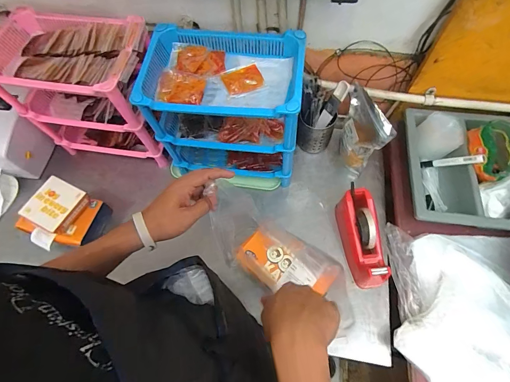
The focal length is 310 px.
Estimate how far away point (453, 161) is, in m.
0.712
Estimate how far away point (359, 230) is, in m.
0.667
